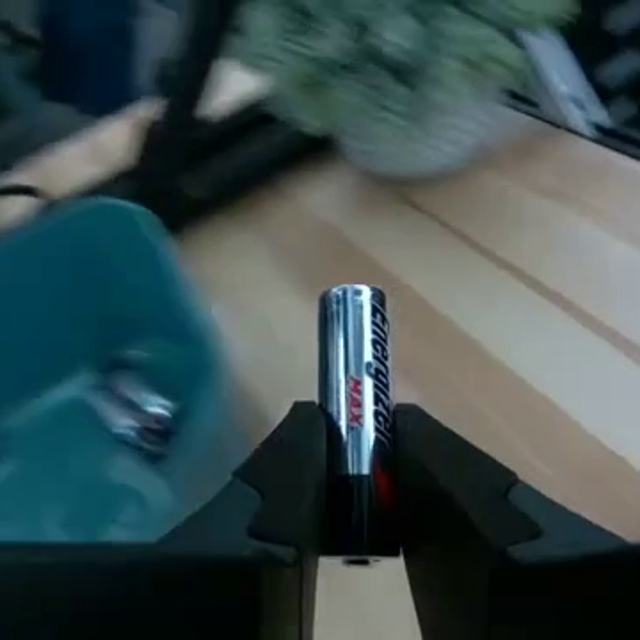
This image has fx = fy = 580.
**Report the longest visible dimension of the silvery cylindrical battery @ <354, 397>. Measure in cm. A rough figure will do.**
5 cm, roughly.

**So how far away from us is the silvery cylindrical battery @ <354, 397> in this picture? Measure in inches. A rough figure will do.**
4 in, roughly.

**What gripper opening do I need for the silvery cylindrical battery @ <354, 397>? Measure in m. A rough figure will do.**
It's about 0.01 m across.

